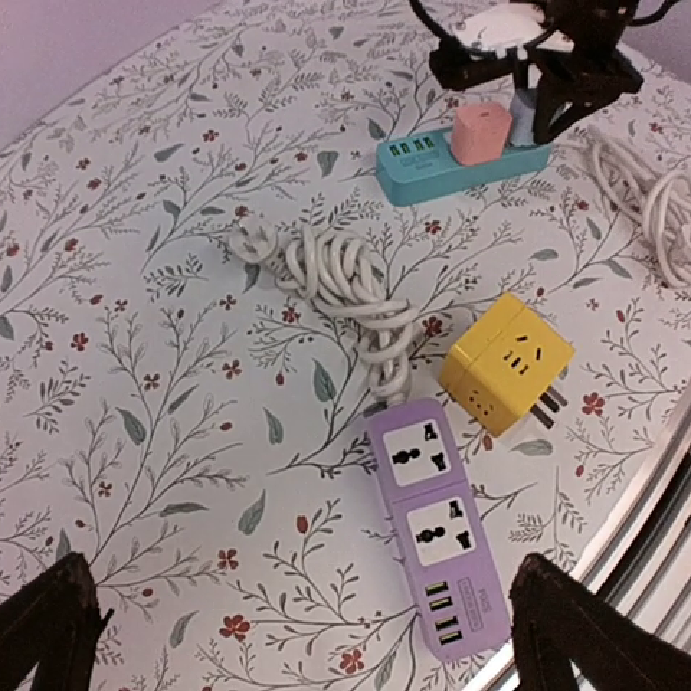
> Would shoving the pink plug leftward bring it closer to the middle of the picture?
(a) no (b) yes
b
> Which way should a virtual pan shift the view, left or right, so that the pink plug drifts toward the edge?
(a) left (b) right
a
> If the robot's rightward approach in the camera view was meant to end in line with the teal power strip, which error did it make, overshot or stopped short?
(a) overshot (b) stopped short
b
